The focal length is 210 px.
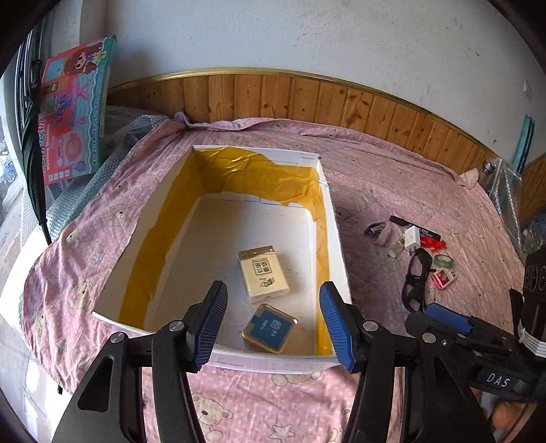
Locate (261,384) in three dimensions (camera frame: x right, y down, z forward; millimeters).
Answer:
(-13, 181, 198)

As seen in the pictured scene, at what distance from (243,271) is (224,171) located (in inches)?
7.41

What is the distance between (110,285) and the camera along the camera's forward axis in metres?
0.153

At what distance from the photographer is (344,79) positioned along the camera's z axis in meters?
0.512

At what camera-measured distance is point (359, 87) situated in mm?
517

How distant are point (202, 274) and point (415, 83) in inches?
33.00

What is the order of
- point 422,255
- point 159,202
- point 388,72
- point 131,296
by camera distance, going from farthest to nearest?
point 388,72 > point 422,255 > point 159,202 > point 131,296

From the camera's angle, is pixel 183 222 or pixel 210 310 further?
pixel 183 222

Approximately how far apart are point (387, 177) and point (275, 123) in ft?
1.301

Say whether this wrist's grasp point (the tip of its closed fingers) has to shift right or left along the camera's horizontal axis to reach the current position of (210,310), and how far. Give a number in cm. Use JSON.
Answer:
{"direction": "left", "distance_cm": 2.7}

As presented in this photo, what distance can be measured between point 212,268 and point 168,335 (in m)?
0.243

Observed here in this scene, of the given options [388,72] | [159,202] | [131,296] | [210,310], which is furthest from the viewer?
[388,72]

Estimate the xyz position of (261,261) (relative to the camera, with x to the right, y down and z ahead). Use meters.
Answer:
(-0.016, 0.043, 0.291)

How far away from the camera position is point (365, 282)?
1.005ft

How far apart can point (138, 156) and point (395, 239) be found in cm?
69.7

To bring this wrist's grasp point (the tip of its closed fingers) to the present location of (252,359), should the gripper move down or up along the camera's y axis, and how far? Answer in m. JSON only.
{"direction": "down", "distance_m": 0.056}

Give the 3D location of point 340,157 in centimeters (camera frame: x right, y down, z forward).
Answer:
(20.6, -22.4, 58.9)

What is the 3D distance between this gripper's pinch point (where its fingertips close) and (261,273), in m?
0.149

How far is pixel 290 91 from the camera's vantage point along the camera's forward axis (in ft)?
1.839

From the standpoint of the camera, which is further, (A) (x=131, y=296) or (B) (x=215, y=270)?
(B) (x=215, y=270)

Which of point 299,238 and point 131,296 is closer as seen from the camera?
point 131,296

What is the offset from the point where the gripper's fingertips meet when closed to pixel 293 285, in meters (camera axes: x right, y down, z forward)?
(0.031, 0.045, 0.165)

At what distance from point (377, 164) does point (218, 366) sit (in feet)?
2.238

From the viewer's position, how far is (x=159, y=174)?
0.426 metres

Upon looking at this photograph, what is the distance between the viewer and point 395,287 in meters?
0.301

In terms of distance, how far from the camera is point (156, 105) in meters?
0.590

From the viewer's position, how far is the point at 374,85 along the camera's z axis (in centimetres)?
50.2
